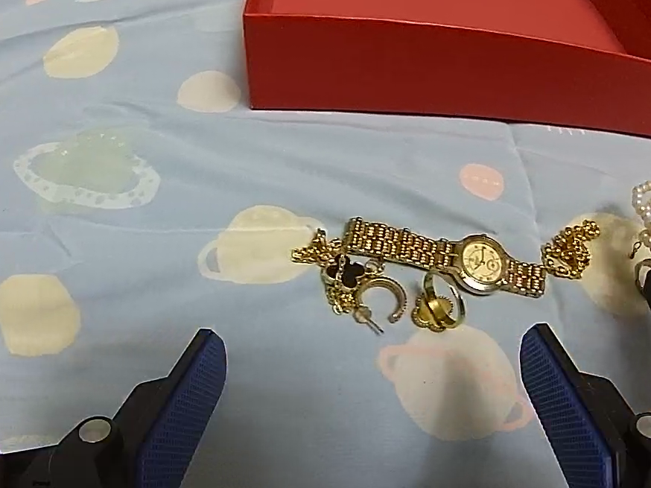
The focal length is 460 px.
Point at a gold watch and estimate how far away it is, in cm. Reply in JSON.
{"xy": [474, 261], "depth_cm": 16.3}
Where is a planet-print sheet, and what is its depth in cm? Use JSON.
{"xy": [47, 188], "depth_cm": 15.4}
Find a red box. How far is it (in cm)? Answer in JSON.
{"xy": [602, 56], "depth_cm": 17.7}
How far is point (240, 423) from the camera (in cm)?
12.4
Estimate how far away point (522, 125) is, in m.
0.213
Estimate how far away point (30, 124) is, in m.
0.170
